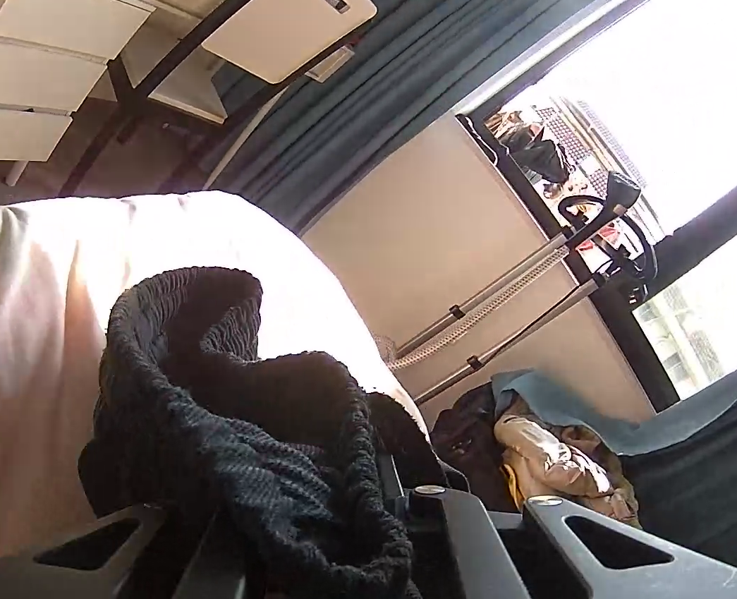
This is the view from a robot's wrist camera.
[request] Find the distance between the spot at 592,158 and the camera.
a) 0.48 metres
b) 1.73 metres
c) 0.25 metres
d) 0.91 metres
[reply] b
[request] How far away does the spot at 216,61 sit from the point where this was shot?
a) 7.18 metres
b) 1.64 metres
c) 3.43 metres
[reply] b
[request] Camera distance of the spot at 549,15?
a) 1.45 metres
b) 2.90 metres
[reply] a
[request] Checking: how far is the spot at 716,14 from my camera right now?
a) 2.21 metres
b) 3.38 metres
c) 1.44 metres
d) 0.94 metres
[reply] c
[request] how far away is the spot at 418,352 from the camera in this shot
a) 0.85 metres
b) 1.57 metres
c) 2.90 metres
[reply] b
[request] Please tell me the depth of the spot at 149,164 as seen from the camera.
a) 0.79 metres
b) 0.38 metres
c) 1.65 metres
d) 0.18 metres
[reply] c
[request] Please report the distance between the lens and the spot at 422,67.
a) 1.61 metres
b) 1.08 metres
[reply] a
